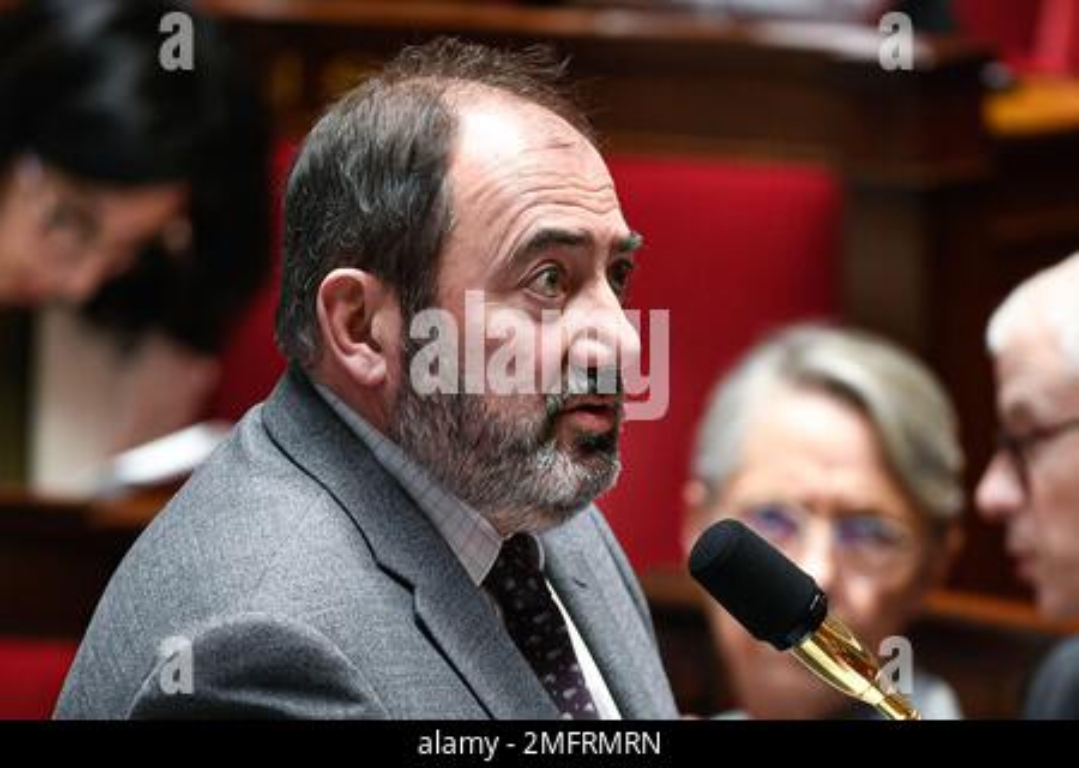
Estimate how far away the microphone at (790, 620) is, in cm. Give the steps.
Opposite edges: (696, 540), (920, 718)
Real span across the line of sight ≈ 13.6 cm
Apparent span = sqrt((920 - 696)^2 + (718 - 540)^2) = 286 px
Focal length ≈ 11170 px
Depth = focal length * real span / apparent span = 11170 * 13.6 / 286 = 531.2 cm
